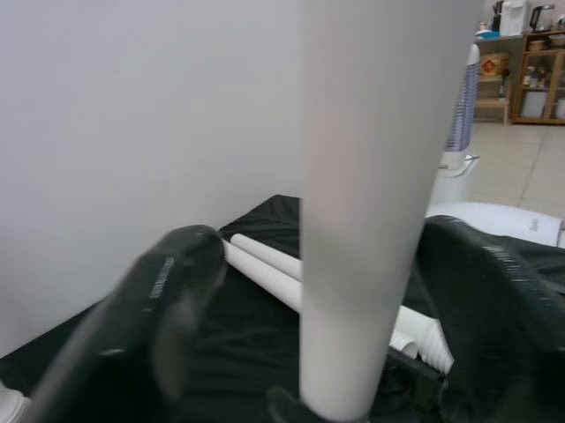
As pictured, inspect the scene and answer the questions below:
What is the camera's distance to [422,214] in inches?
3.17

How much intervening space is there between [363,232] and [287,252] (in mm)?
510

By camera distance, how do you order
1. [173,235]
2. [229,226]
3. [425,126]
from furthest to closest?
[229,226]
[173,235]
[425,126]

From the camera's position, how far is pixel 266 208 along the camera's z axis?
2.535 feet

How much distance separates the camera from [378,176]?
0.068 meters

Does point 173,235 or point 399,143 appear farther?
point 173,235

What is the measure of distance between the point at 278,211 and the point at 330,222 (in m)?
0.695

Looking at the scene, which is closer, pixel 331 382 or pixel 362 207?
pixel 362 207

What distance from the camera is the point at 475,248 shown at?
7.3cm

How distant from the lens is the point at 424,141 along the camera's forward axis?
0.067 m

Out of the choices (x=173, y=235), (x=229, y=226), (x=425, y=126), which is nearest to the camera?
(x=425, y=126)

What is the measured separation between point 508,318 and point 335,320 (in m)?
0.044

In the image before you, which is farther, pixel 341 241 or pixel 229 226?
pixel 229 226

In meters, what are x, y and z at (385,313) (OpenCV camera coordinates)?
(0.026, 0.027, 0.093)

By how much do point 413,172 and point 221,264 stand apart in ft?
0.191

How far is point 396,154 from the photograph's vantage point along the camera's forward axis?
0.066 meters

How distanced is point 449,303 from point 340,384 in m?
0.046

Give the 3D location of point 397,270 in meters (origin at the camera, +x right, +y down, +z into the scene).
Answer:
(0.027, 0.014, 0.086)

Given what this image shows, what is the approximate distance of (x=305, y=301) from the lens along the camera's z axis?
0.327 feet

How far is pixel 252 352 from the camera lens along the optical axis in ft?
1.326

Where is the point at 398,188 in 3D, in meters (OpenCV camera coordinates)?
(0.023, -0.005, 0.073)

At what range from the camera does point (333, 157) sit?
68mm
